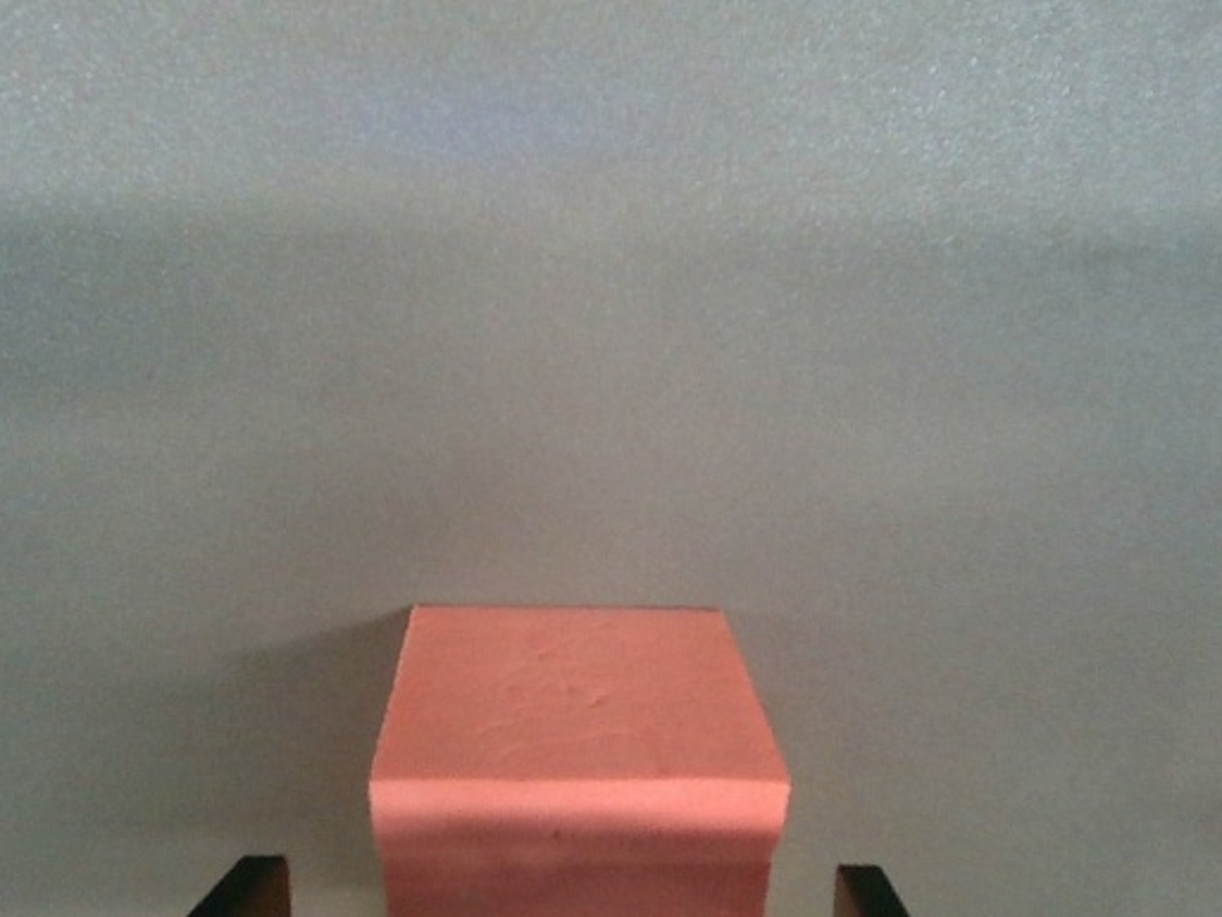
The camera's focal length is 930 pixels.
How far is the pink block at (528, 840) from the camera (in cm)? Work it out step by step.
Physical size: about 5.8 cm
Edges: (377, 840), (775, 840)
Apparent size = 775 - 377 = 398 px
Depth = focal length * physical size / apparent size = 930 * 5.8 / 398 = 13.6 cm
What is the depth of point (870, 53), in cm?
15.1
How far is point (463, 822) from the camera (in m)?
0.13
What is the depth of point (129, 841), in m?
0.20
